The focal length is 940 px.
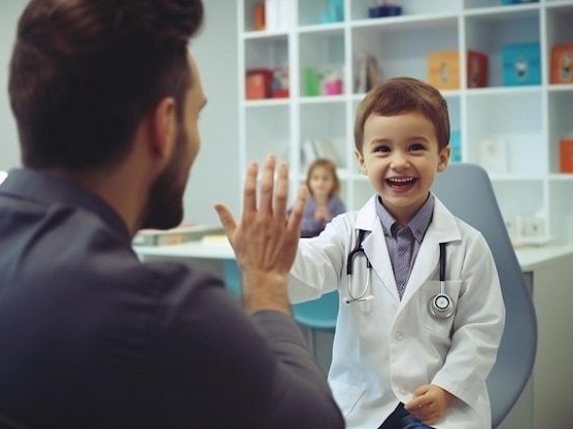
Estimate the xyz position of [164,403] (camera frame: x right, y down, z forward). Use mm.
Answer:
(-115, 178, 880)

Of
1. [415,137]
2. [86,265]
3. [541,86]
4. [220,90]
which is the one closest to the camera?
[86,265]

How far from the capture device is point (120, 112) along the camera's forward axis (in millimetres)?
947

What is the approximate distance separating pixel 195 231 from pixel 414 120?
2806 mm

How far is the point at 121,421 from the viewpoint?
0.87m

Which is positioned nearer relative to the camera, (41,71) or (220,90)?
(41,71)

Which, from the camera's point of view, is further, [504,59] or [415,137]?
[504,59]

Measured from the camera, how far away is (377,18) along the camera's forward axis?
504 centimetres

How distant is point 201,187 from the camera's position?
6.04 metres

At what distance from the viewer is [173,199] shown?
1068mm

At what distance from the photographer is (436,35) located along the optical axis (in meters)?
5.06

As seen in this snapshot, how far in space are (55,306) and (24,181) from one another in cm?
17

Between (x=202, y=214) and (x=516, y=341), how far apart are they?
4.06 meters

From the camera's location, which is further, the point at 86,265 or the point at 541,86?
the point at 541,86

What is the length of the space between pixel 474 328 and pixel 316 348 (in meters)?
2.02

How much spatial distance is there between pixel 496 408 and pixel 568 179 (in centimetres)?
255

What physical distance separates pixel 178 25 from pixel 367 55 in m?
4.23

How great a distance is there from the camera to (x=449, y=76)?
15.8 ft

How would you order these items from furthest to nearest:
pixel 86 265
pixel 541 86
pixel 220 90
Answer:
pixel 220 90 > pixel 541 86 > pixel 86 265

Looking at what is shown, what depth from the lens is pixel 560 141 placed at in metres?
4.48

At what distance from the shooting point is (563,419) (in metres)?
3.14

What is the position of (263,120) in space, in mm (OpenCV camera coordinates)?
(-137, -553, 5530)

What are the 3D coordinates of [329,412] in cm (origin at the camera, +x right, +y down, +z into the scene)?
(5, 21, 102)
